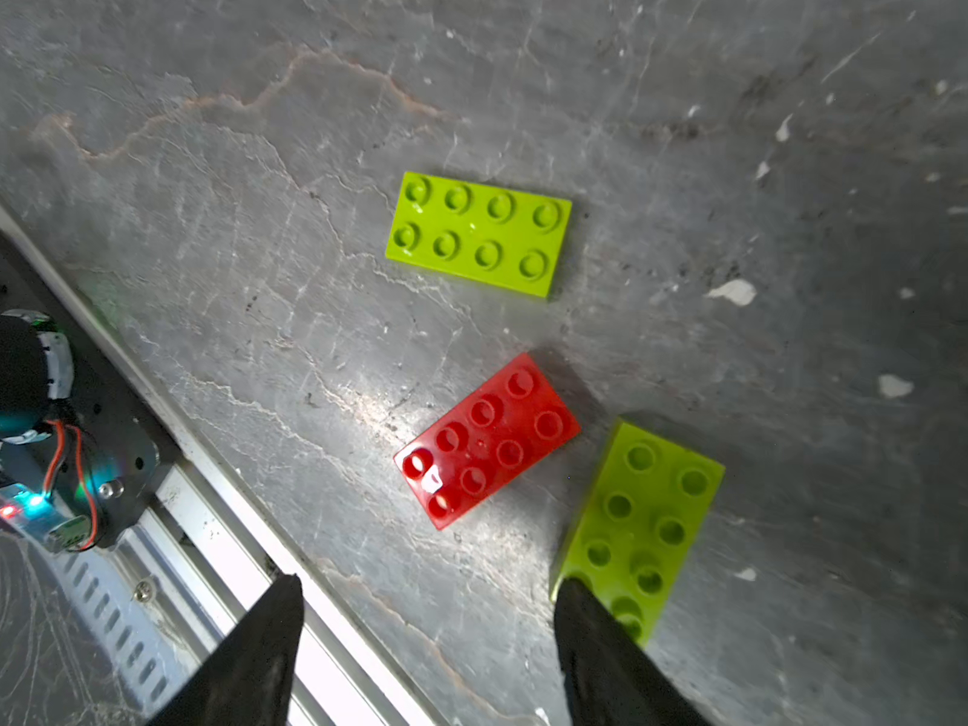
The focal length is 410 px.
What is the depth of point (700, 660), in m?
0.142
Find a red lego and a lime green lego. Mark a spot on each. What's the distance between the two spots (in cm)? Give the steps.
Red lego: at (513, 421), depth ≈ 14.4 cm
Lime green lego: at (481, 233), depth ≈ 14.5 cm
Gap across the image ≈ 6.4 cm
Depth gap = 14.5 - 14.4 = 0.1 cm
Total distance = √(gap across the image² + depth gap²) = √(6.4² + 0.1²) = 6.4 cm
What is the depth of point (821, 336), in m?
0.131
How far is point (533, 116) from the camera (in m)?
0.159
